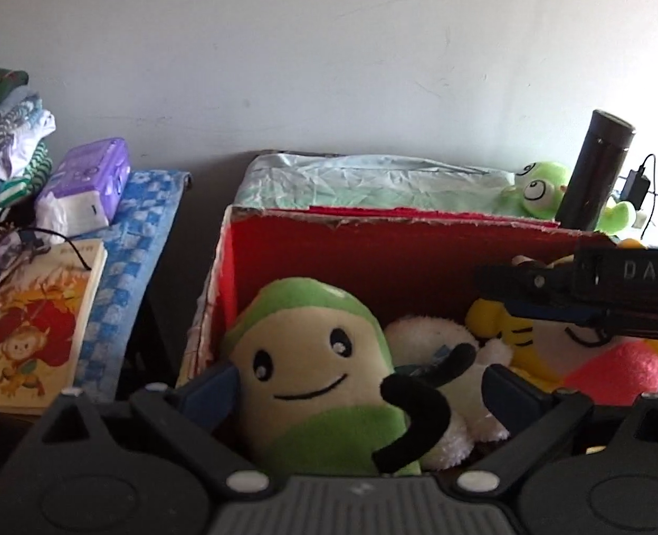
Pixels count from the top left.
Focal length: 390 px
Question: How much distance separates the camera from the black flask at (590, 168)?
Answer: about 0.382 meters

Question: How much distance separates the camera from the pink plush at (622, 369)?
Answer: about 0.174 meters

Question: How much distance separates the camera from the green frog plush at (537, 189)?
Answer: about 0.490 meters

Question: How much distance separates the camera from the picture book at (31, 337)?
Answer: about 0.279 meters

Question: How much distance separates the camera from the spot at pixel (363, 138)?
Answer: about 0.619 meters

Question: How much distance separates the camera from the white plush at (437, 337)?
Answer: about 0.229 meters

